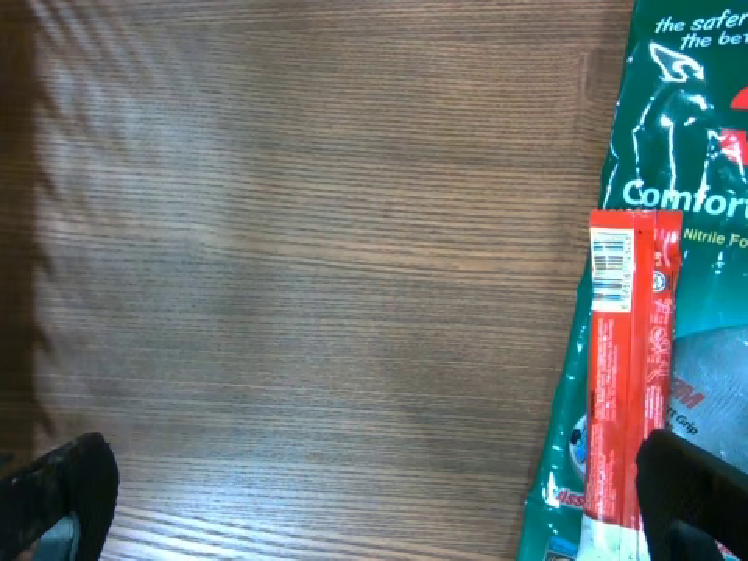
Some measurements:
1. Next: overall length of the barcode strip. (Unit: inches) Return JSON.
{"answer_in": 1.2}
2. How far from the camera would you say the barcode strip is (inches)? Return JSON.
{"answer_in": 7.6}
